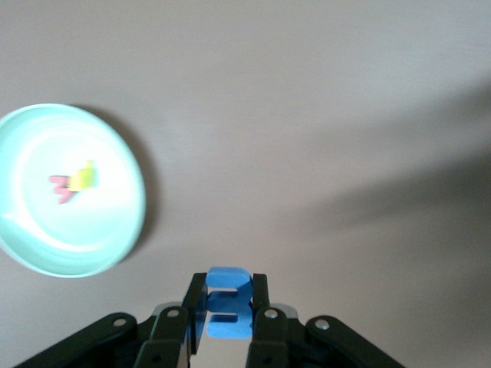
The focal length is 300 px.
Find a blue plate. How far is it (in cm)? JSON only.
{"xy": [72, 189], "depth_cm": 34.6}
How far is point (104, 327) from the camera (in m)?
0.105
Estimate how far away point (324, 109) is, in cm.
31.1
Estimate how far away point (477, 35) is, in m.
0.285
